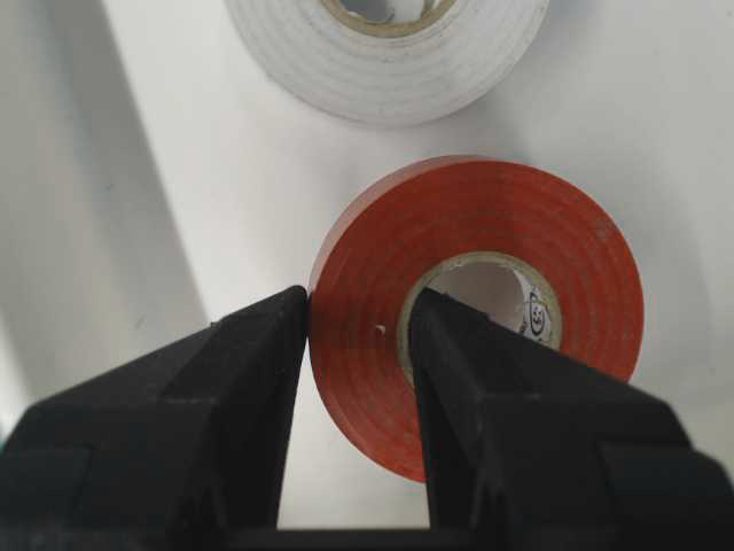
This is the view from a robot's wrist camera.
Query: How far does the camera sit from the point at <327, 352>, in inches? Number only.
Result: 5.7
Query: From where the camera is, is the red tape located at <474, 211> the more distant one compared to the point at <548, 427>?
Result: yes
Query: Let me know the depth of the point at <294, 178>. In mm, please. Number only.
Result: 193
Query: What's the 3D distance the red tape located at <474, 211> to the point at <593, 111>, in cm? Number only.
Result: 7.3
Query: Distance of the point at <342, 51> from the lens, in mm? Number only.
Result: 169
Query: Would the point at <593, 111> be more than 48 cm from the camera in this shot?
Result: no
